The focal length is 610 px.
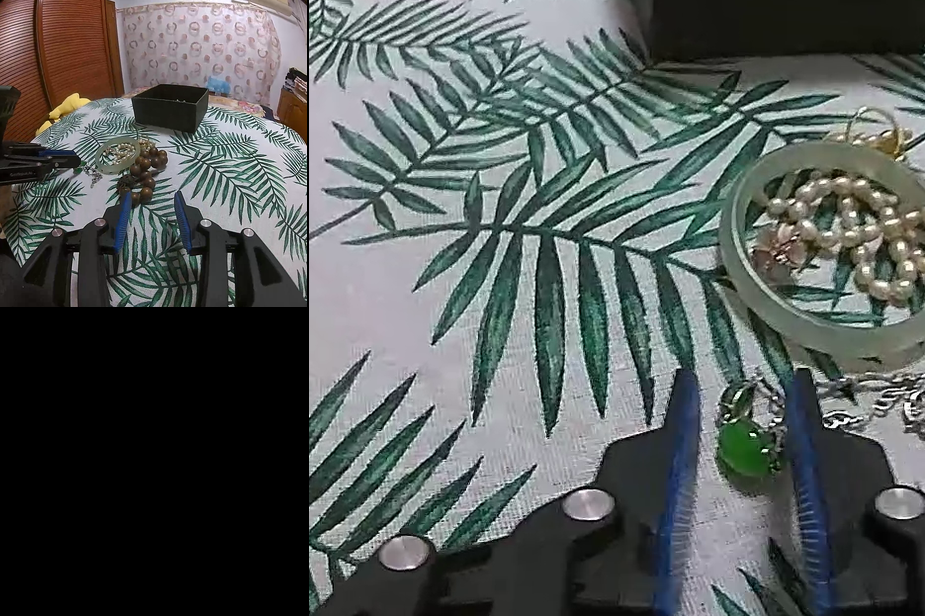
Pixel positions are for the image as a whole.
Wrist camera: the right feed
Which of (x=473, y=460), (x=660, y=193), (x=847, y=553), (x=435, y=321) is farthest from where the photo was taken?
(x=660, y=193)

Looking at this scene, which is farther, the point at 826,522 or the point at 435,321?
the point at 435,321

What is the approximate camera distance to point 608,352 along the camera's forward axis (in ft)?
0.496

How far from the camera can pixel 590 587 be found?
74mm

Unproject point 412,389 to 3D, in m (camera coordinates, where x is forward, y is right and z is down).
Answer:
(0.146, -0.052, 0.021)

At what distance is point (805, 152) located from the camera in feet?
0.568

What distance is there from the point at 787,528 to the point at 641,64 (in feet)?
0.573

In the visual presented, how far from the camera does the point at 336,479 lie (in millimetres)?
132

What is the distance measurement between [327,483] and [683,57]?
0.621ft

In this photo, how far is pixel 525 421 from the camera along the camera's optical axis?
5.54 inches

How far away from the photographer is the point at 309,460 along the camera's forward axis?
134 millimetres

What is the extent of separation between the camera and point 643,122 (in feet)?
0.657

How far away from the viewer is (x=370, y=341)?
15.3cm

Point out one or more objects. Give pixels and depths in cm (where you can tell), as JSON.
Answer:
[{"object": "green-stone ring", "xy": [746, 445]}, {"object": "silver chain", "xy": [884, 400]}, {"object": "pale jade bangle", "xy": [845, 332]}, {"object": "black box", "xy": [786, 0], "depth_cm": 20.0}, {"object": "pearl strand", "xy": [875, 237]}, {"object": "palm-print tablecloth", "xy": [370, 257], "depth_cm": 16.9}]

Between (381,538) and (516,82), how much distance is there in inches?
6.44

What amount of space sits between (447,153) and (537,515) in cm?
14.3

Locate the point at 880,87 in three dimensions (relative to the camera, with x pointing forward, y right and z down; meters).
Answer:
(0.213, 0.103, -0.087)

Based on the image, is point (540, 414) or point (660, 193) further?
point (660, 193)
